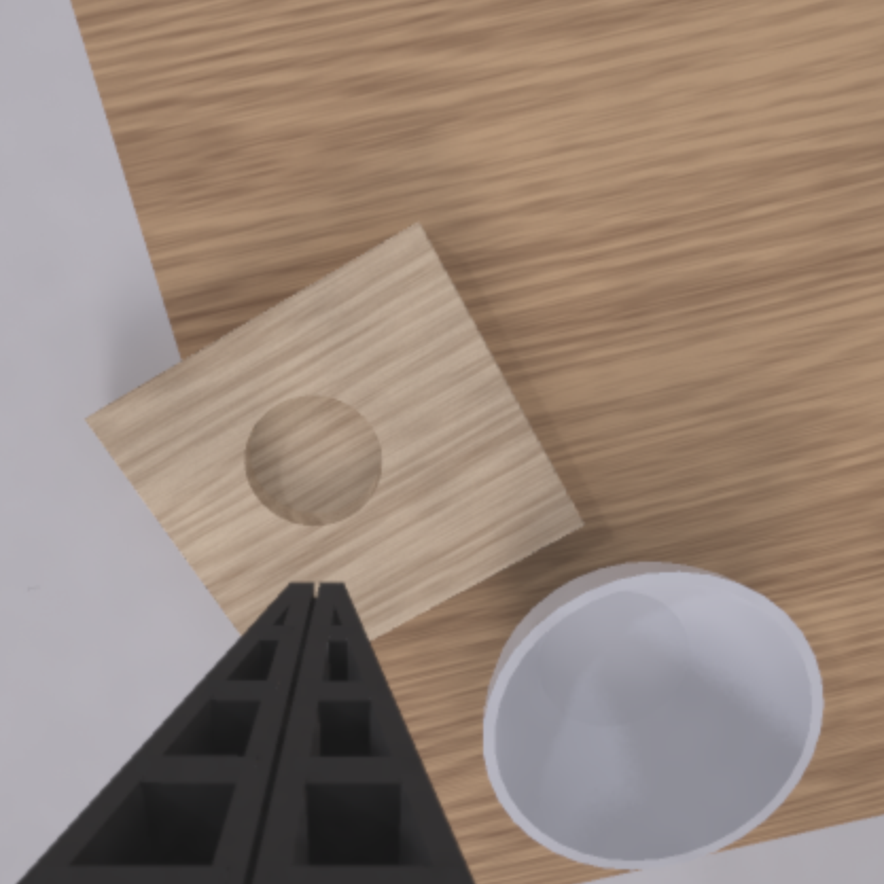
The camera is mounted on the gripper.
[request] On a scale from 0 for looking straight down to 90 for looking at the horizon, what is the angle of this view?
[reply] 18°
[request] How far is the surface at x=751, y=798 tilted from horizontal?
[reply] 77°
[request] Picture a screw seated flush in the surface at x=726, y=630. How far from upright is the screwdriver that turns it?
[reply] 49°
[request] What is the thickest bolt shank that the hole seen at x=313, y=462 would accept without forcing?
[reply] 35 mm
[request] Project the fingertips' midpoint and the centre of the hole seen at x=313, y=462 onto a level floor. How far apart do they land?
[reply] 7 mm
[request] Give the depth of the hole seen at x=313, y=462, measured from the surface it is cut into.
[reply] 8 mm
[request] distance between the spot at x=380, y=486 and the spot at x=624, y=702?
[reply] 107 mm
